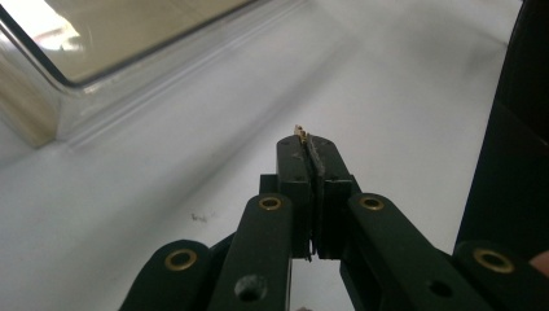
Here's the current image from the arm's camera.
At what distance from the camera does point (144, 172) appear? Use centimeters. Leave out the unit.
15

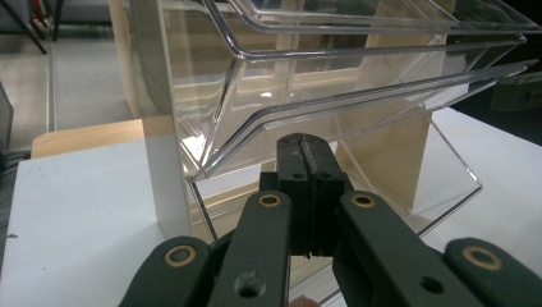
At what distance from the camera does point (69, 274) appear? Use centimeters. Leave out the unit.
23

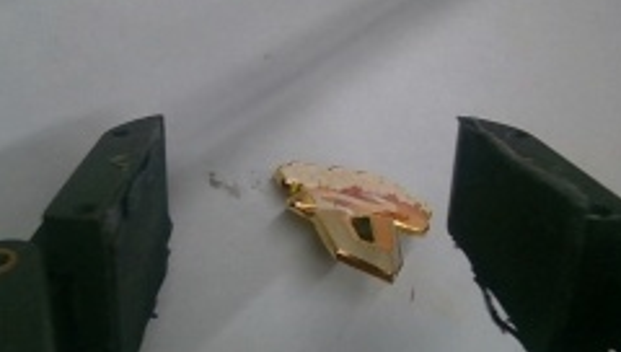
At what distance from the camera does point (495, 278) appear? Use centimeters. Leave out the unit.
9

